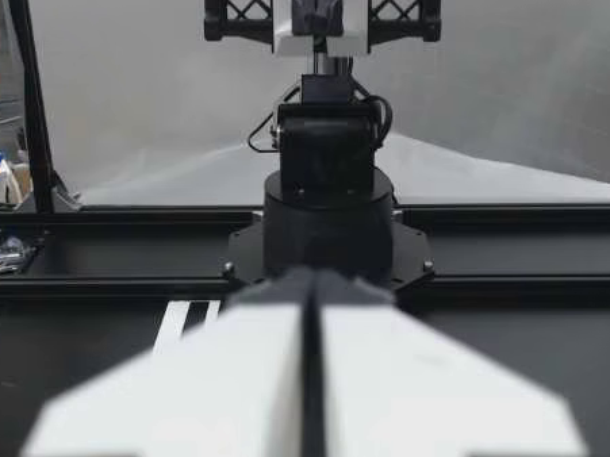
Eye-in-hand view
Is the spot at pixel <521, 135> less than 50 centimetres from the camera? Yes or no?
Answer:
No
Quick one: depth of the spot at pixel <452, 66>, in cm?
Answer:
100.4 centimetres
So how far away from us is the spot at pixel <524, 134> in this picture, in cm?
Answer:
103.4 centimetres
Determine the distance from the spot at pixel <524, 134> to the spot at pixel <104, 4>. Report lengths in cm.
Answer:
50.4 centimetres
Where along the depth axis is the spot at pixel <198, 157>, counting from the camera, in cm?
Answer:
102.6 centimetres
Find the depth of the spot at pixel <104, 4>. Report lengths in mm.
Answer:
936 millimetres
